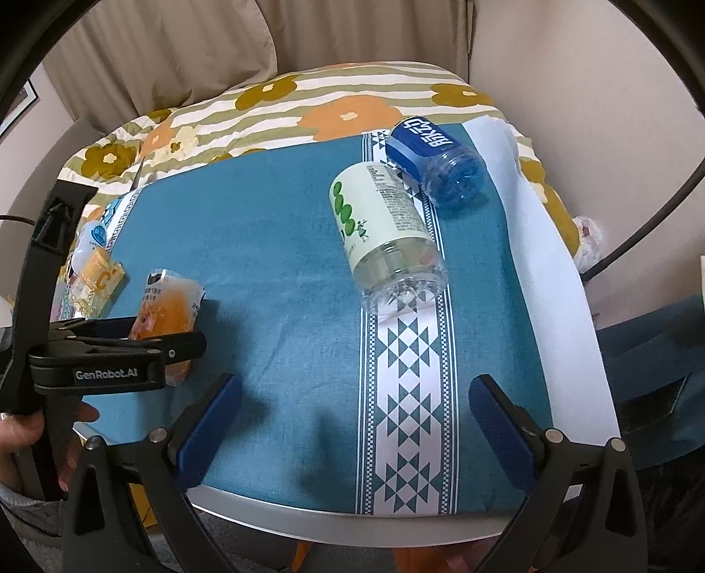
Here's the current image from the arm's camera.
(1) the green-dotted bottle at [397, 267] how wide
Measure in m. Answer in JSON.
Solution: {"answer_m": 0.057}
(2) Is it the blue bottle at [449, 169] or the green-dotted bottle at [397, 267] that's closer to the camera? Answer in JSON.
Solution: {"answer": "green-dotted bottle"}
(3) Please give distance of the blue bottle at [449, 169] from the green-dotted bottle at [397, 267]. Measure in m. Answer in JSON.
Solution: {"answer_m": 0.107}
